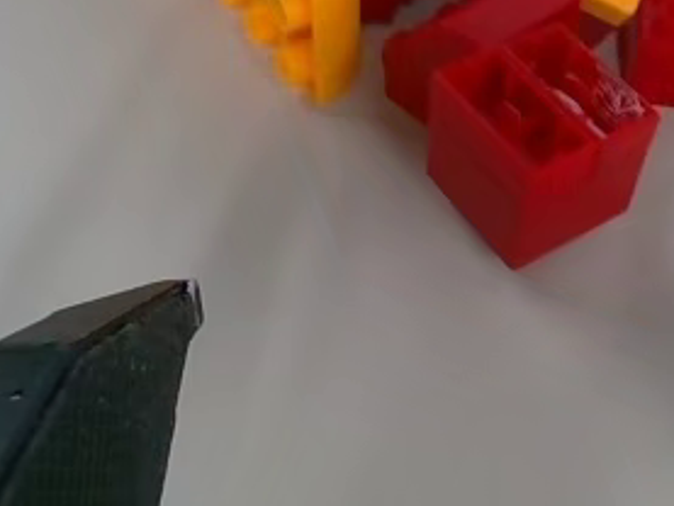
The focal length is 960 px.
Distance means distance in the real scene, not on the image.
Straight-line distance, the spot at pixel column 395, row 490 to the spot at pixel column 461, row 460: 13 mm.
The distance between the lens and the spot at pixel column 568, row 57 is 181 mm.
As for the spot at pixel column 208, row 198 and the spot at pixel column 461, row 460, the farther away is the spot at pixel column 208, row 198.
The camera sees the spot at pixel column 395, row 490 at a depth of 163 mm.
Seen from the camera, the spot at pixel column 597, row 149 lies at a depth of 168 mm.
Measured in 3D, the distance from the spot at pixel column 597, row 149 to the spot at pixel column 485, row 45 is 31 mm.
